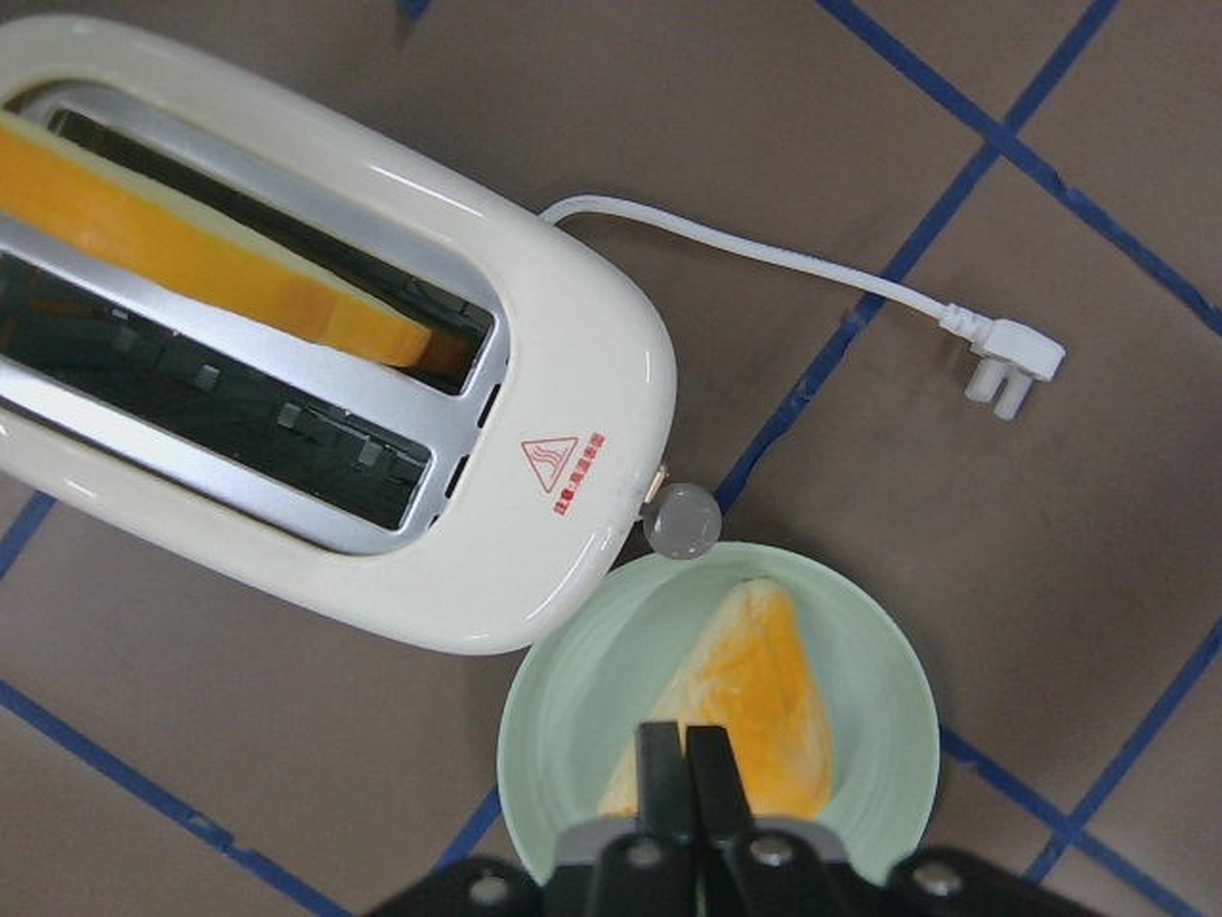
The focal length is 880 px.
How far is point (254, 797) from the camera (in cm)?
40.7
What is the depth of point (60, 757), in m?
0.402
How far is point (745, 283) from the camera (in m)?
0.403
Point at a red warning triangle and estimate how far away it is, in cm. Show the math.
Pixel: (548, 457)
Endpoints: (549, 440), (549, 491)
Span in pixels = 491 - 440 = 51 px
Actual span: about 1.4 cm
Distance from the camera = focal length * actual span / span in pixels = 880 * 1.4 / 51 = 24.2 cm
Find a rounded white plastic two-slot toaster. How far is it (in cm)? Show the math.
Pixel: (443, 505)
Endpoints: (192, 559), (380, 137)
Span in pixels = sqrt((380 - 192)^2 + (559 - 137)^2) = 462 px
Actual span: about 12.7 cm
Distance from the camera = focal length * actual span / span in pixels = 880 * 12.7 / 462 = 24.2 cm
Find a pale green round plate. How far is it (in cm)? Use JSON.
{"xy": [587, 682], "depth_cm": 40.7}
